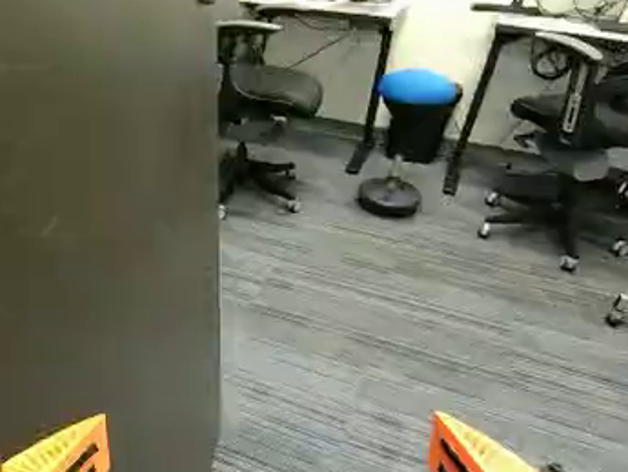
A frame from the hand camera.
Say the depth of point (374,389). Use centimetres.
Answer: Approximately 129.7 cm.
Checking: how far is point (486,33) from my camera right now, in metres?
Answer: 2.771 m or so.
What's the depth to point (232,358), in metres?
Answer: I'd estimate 1.327 m.
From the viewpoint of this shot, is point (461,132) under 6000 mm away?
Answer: yes
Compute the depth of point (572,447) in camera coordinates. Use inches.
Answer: 47.5 in, roughly.
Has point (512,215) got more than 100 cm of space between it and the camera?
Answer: yes
